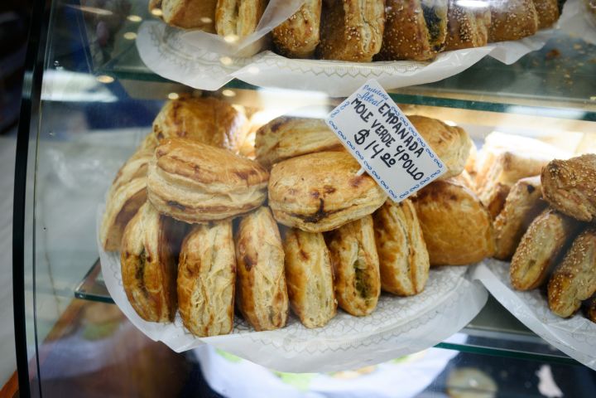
* **estimated depth of the white paper liner at (332, 338) (m):** 0.760
* **which bigger the price tag or the stack of pastries at (280, 223):** stack of pastries
* **camera range to the stack of pastries at (280, 223) (m):** 0.758
* **gripper opening for the pastry at (261, 271) (m):** 0.046
